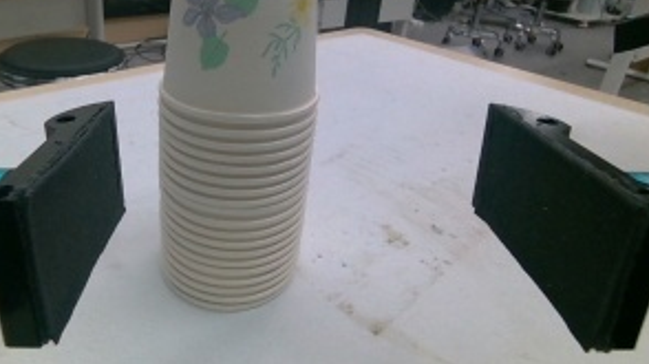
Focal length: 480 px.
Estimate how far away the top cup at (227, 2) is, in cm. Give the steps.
Physical size ≈ 5.7 cm
Endpoints: (172, 0), (317, 6)
Size in the image = √((317 − 172)² + (6 − 0)²) = 145 px
Distance = focal length × physical size ÷ size in the image = 480 × 5.7 ÷ 145 = 18.9 cm
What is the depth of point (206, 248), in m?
0.215
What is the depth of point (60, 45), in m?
1.280
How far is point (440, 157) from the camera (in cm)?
38.5
